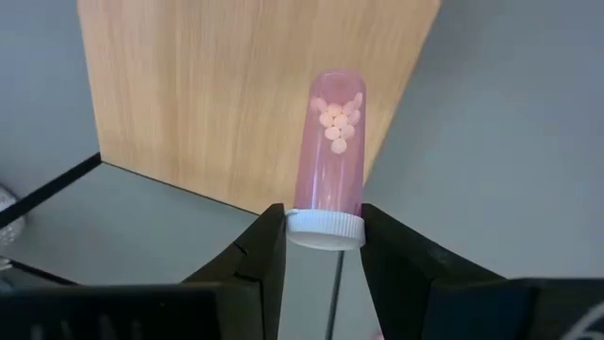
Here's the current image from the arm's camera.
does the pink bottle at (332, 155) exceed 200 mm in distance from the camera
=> no
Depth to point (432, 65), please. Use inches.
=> Roughly 8 in.
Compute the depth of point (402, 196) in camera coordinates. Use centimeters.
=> 25 cm from the camera.
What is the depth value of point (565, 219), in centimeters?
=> About 23 cm from the camera.
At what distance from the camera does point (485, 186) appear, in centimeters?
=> Depth: 23 cm.
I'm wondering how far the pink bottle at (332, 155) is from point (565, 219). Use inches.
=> About 9 in.
